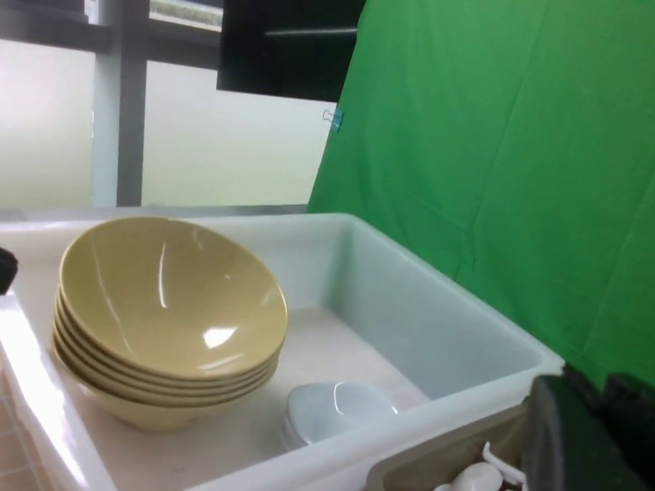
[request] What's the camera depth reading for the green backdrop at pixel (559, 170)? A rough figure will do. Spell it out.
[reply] sixty-eight centimetres
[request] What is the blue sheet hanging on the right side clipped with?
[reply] The sheet is green, held by a small binder clip.
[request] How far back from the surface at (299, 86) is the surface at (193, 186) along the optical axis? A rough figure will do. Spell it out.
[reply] one hundred one centimetres
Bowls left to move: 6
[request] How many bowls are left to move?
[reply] There are 6 bowls left to move.
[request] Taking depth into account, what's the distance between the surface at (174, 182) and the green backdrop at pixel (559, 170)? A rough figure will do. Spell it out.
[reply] one hundred fifty-three centimetres
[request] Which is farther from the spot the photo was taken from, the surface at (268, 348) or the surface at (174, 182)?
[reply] the surface at (174, 182)
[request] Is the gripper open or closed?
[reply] It looks open.
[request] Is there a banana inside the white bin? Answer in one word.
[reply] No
